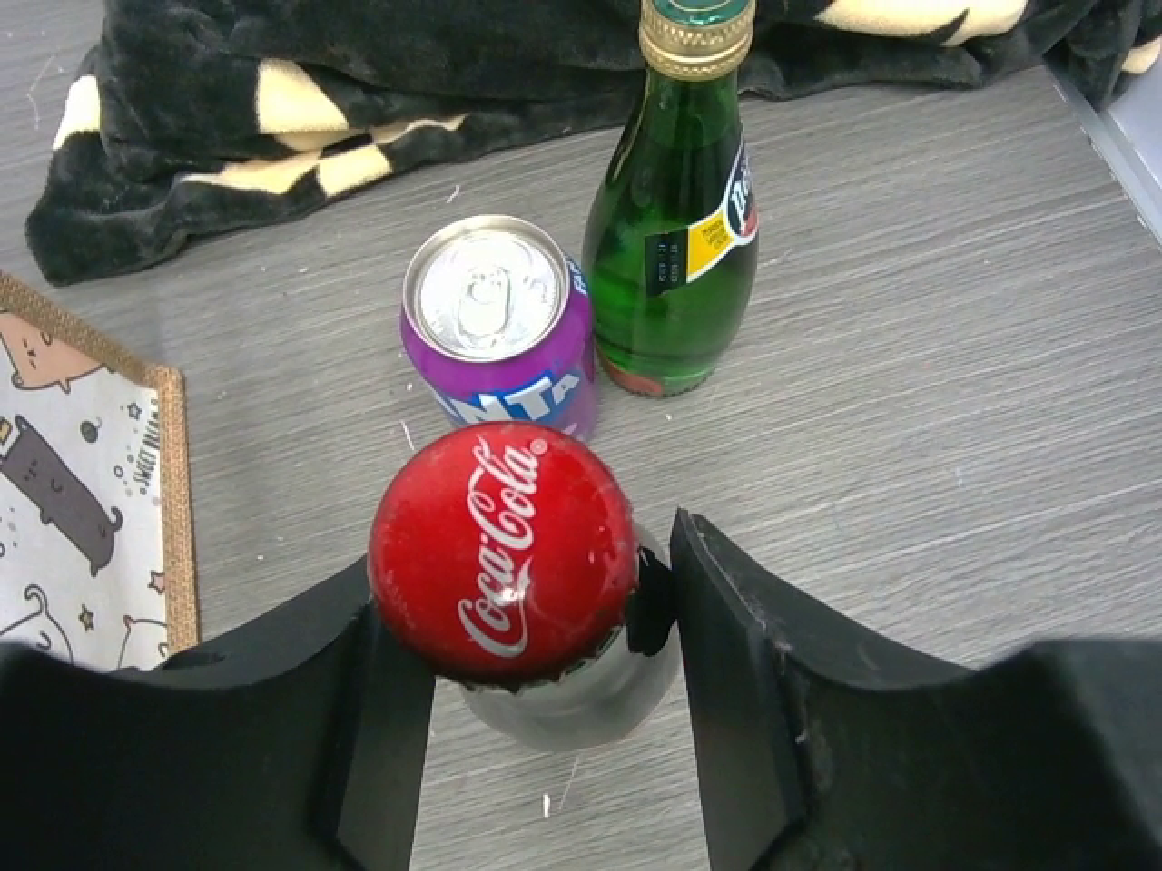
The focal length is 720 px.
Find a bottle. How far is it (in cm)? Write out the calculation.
Position in the image: (672, 231)
Opposite edges: (596, 197), (752, 197)
Apparent size = 752 - 596 = 156 px
Physical size ~ 5.2 cm
Distance from the camera = focal length * physical size / apparent size = 720 * 5.2 / 156 = 24.0 cm
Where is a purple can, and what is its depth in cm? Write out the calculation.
Position in the image: (498, 313)
Opposite edges: (402, 328), (590, 328)
Apparent size = 590 - 402 = 188 px
Physical size ~ 6.1 cm
Distance from the camera = focal length * physical size / apparent size = 720 * 6.1 / 188 = 23.4 cm
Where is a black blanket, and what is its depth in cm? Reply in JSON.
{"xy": [220, 117], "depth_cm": 34.4}
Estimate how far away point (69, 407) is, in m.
0.288
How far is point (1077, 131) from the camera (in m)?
0.368
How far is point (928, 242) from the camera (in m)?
0.352
